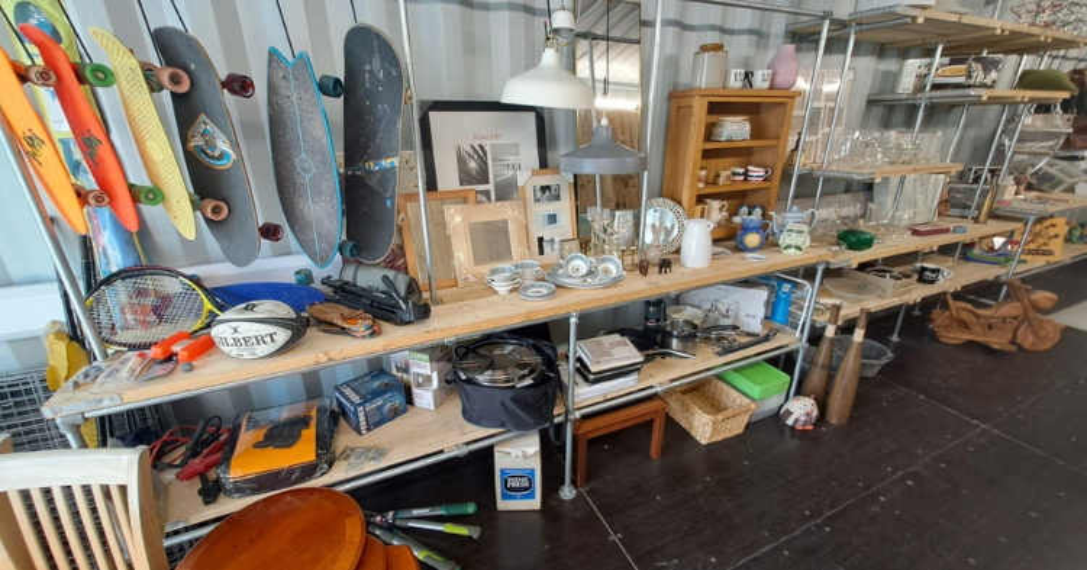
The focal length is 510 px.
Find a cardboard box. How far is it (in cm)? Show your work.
Position in the image: (518, 473)
Endpoints: (516, 509), (521, 435)
Size in the image = sqrt((521 - 516)**2 + (509 - 435)**2) = 74 px
Real size ~ 26.0 cm
Depth = focal length * real size / size in the image = 510 * 26.0 / 74 = 179.2 cm
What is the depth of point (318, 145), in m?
1.464
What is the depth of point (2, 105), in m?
1.091
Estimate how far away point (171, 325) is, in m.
1.391
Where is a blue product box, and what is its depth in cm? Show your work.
Position in the image: (371, 401)
Endpoints: (339, 409), (403, 390)
Size in the image = sqrt((403 - 339)**2 + (409 - 390)**2) = 67 px
Real size ~ 22.2 cm
Depth = focal length * real size / size in the image = 510 * 22.2 / 67 = 169.0 cm
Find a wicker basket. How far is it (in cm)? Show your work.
Position in the image: (709, 409)
Endpoints: (661, 396), (750, 416)
Size in the image = sqrt((750 - 661)**2 + (416 - 396)**2) = 91 px
Real size ~ 39.8 cm
Depth = focal length * real size / size in the image = 510 * 39.8 / 91 = 223.1 cm
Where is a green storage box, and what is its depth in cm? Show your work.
Position in the image: (757, 380)
Endpoints: (718, 377), (787, 383)
Size in the image = sqrt((787 - 718)**2 + (383 - 377)**2) = 69 px
Real size ~ 31.2 cm
Depth = focal length * real size / size in the image = 510 * 31.2 / 69 = 230.6 cm
